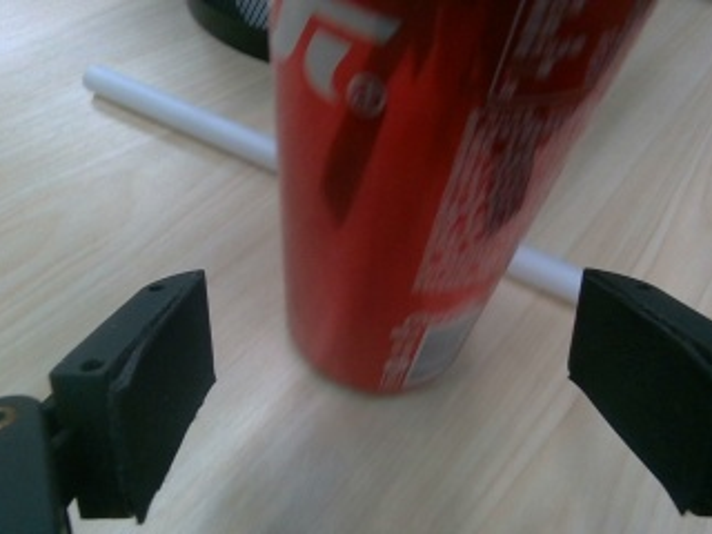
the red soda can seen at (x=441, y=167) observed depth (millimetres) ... 73
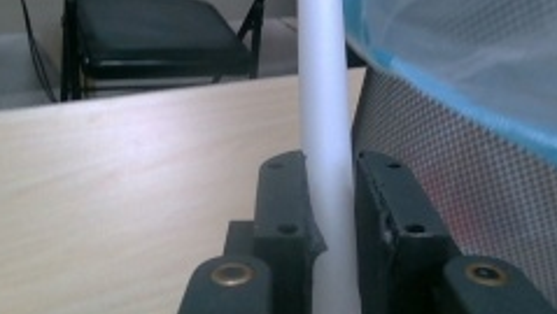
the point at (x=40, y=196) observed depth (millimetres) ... 358
